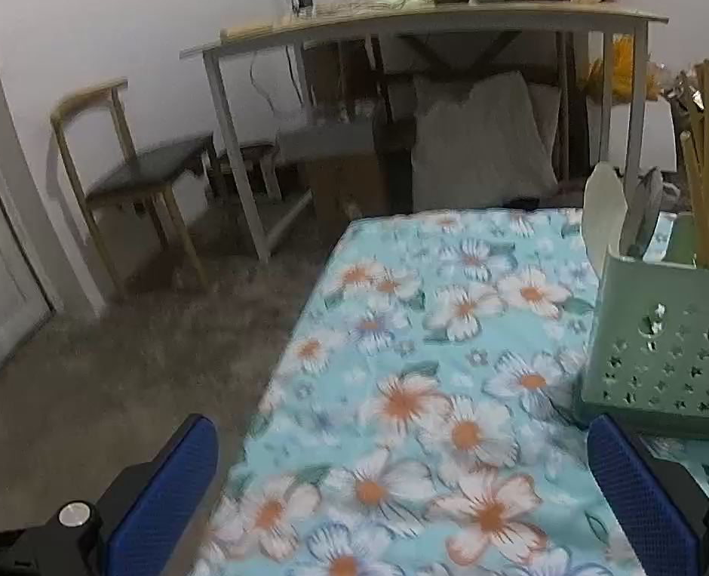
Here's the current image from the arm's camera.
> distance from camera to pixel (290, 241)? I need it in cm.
160.8 cm.
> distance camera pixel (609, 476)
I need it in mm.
91 mm.
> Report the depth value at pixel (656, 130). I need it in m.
1.455 m.
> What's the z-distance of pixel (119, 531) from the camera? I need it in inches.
2.6 in.
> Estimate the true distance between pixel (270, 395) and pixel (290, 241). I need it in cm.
126.2 cm.
